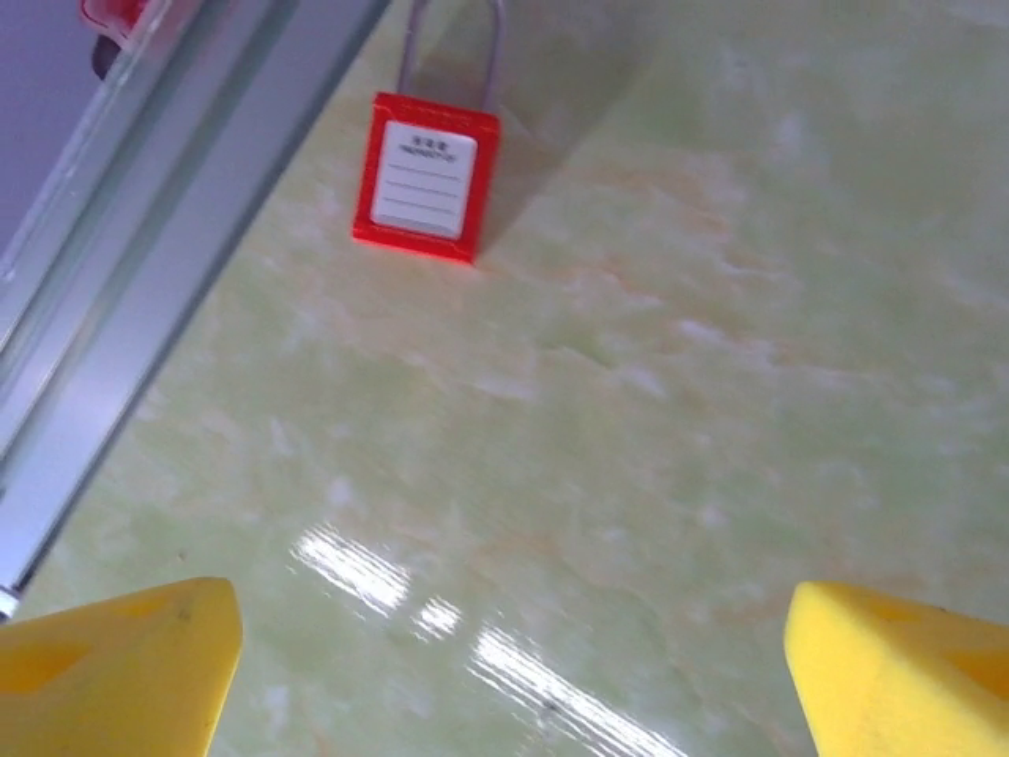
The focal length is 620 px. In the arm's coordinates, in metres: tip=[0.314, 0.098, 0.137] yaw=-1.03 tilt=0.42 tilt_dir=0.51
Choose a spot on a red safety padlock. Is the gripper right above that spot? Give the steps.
Red safety padlock: at (429, 161)
Going straight down, the gripper lands at: (507, 431)
Error right in the picture ≈ -0.025 m
Error up in the picture ≈ 0.086 m
Picture right, in the arm's axes = (cos(yaw), sin(yaw)) = (cos(-1.03), sin(-1.03)) = (0.515, -0.857)
Picture up, in the arm's axes = (-sin(yaw), cos(yaw)) = (0.857, 0.515)
Move = error right · picture right + error up · picture up = -0.025 · (0.515, -0.857) + 0.086 · (0.857, 0.515) = (0.061, 0.066) m
Target = tip + move = (0.314, 0.098) + (0.061, 0.066) = (0.375, 0.164) m
Distance to move = √(0.061² + 0.066²) = 0.090 m
Lined up (within 0.02 m)? 0.090 ≥ 0.02, so no
